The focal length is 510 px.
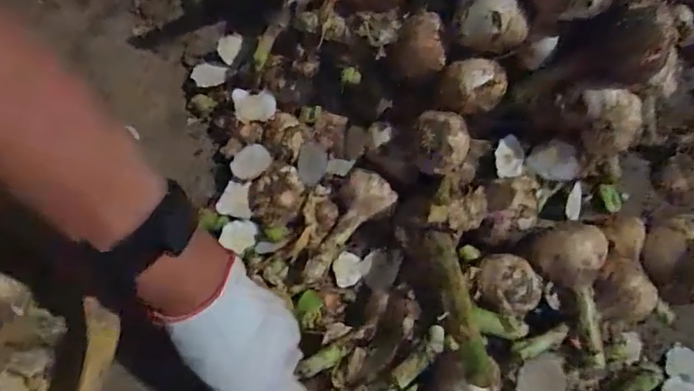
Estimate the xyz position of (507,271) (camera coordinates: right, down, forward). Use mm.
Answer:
(124, 59, 389)

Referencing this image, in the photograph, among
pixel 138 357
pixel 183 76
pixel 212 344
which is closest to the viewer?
pixel 212 344

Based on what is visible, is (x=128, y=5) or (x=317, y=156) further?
(x=128, y=5)

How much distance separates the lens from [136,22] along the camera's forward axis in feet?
1.733

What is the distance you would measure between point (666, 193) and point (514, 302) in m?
0.213

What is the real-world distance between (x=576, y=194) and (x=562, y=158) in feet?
0.128

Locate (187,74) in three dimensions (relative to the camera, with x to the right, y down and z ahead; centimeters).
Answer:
(-15.8, -12.0, 50.3)

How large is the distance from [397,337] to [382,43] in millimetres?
226

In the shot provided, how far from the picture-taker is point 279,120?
1.460ft

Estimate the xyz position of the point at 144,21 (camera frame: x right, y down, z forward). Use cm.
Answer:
(-20.9, -18.0, 52.4)

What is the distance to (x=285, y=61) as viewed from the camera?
441mm

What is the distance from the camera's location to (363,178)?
0.424 meters

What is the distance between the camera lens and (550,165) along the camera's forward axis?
1.427 ft

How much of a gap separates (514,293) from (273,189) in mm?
211

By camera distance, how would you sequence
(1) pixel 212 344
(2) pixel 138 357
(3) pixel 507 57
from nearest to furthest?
(1) pixel 212 344 → (3) pixel 507 57 → (2) pixel 138 357

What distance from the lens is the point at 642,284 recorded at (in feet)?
1.263

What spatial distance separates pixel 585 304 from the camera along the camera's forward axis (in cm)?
38.4

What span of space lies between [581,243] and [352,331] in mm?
186

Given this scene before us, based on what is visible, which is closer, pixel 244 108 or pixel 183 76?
pixel 244 108

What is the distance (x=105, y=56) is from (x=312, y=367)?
387 millimetres

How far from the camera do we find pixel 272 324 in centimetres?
35.0

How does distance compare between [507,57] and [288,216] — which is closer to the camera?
[507,57]

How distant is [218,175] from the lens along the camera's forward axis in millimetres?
470
